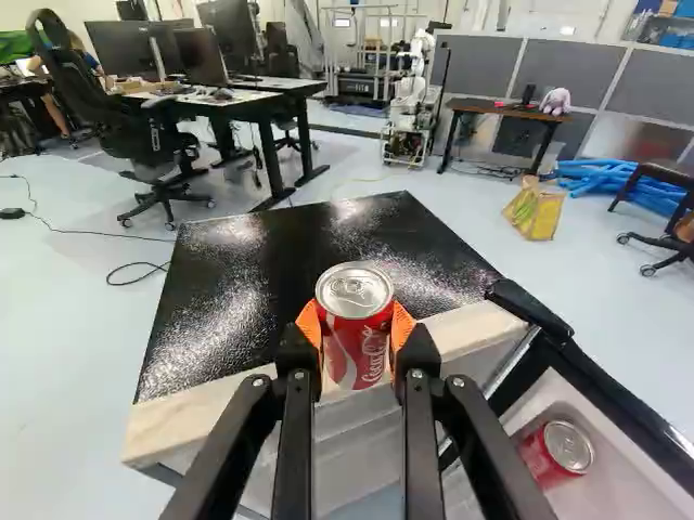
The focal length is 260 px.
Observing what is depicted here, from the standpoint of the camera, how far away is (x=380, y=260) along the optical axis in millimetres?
407

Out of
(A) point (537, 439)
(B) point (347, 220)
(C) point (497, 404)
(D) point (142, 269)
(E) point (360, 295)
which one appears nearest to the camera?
(E) point (360, 295)

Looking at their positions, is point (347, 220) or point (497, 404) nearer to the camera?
point (497, 404)

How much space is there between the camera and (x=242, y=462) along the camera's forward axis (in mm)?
101

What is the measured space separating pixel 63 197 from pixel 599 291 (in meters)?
4.137

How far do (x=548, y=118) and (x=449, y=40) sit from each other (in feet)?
4.258

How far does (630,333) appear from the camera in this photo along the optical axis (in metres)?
1.291

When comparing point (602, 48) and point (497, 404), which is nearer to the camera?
point (497, 404)

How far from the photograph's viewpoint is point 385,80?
486.0 cm

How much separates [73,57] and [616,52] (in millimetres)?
3938

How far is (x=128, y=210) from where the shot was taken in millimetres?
2044

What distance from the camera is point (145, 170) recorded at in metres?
1.723

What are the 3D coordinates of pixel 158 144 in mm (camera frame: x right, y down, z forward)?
(-1199, -763, 1545)

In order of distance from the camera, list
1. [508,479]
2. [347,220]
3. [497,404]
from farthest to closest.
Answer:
[347,220]
[497,404]
[508,479]

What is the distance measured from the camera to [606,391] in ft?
0.863

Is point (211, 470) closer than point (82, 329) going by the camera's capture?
Yes

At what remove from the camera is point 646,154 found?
8.180 feet

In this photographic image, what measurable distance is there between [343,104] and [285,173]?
12.011 feet

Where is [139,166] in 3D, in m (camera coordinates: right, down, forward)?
(-1.455, -0.698, 1.704)

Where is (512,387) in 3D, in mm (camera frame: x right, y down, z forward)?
(224, 169, 371)

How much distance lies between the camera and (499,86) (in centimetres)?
265.9

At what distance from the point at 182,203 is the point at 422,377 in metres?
2.604

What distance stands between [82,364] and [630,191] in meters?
4.168
